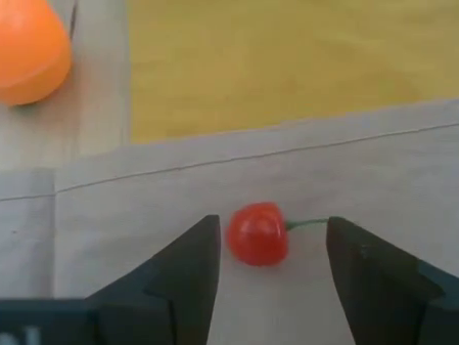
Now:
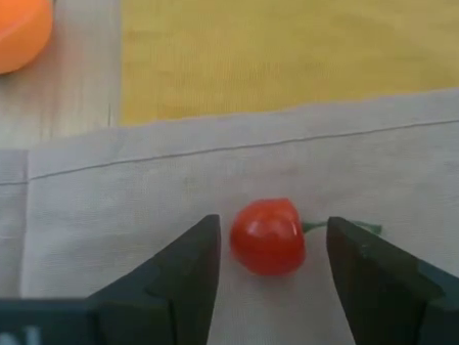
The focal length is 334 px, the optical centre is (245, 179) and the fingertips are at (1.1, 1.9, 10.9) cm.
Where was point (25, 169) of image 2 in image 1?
[52, 184]
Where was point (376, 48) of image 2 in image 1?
[353, 69]
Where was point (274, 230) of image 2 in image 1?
[262, 229]
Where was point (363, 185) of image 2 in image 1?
[342, 188]
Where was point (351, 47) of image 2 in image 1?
[331, 68]
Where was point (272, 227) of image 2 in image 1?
[260, 226]
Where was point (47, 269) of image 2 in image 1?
[75, 266]
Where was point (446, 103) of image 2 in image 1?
[412, 116]
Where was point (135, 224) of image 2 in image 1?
[147, 226]
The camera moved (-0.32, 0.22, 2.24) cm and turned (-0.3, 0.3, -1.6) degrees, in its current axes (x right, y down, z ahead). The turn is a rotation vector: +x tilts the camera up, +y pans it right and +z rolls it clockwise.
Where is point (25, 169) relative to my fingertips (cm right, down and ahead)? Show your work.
Same point in image 1: (52, 184)
Lens distortion: small
Corrected for the turn = (52, 184) rotated by (0.3, -0.3, 1.6) degrees = (50, 177)
Disparity in x = 50 - 25 = 25 px
Pixels from centre = 50 - 245 = -195 px
Depth = (focal length * move right - pixels from centre * move ahead) / disparity = (334 * (-0.32) - (-195) * 2.24) / 25 = (-106.88 - (-436.8)) / 25 = 329.92 / 25 = 13.2 cm
Right of the camera = (x - centre x) * depth / focal length = (25 - 245) * 13.2 / 334 = -8.7 cm
Down from the camera = (y - centre y) * depth / focal length = (169 - 179) * 13.2 / 334 = -0.4 cm
Offset = (right, down, depth) - fingertips = (-8.7, -0.4, 13.2) - (1.1, 1.9, 10.9) = (-9.8, -2.3, 2.3) cm
Between the fingers? no
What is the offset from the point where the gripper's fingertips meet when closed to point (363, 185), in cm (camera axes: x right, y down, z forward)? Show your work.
Same point in image 1: (342, 188)
Lens distortion: small
Corrected for the turn = (342, 188) rotated by (0.3, -0.3, 1.6) degrees = (340, 189)
Disparity in x = 340 - 363 = -23 px
Pixels from centre = 340 - 245 = 95 px
Depth = (focal length * move right - pixels from centre * move ahead) / disparity = (334 * (-0.32) - 95 * 2.24) / (-23) = (-106.88 - 212.8) / (-23) = -319.68 / (-23) = 13.9 cm
Right of the camera = (x - centre x) * depth / focal length = (363 - 245) * 13.9 / 334 = 4.9 cm
Down from the camera = (y - centre y) * depth / focal length = (185 - 179) * 13.9 / 334 = 0.2 cm
Offset = (right, down, depth) - fingertips = (4.9, 0.2, 13.9) - (1.1, 1.9, 10.9) = (3.8, -1.7, 3.0) cm
Between the fingers? no
